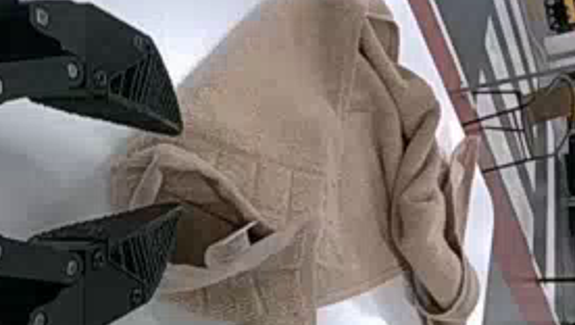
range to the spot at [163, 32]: 27.2 centimetres
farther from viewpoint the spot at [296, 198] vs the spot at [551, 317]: The spot at [551, 317]
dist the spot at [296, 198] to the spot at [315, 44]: 13.1 centimetres
